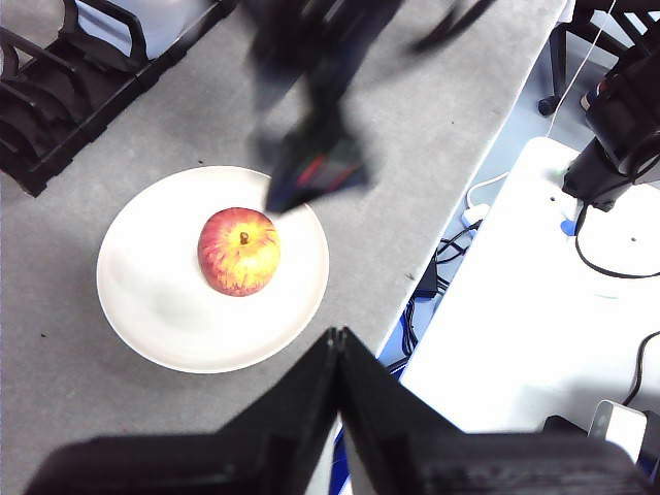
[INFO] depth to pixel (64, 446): 36.7 centimetres
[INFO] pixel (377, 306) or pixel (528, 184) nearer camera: pixel (377, 306)
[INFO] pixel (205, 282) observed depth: 43.0 centimetres
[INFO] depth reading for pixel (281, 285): 44.0 centimetres
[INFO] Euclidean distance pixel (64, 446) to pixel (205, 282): 16.7 centimetres
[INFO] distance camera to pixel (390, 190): 50.0 centimetres
